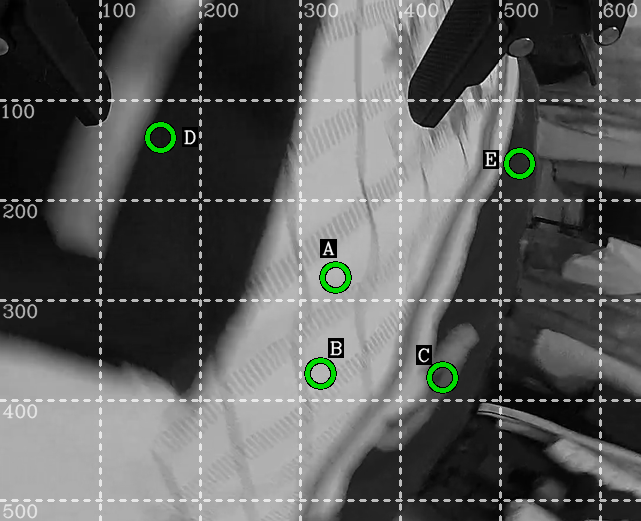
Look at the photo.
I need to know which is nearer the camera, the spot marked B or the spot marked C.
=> spot marked B
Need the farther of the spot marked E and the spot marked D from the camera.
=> spot marked E
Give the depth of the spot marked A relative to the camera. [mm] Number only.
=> 239
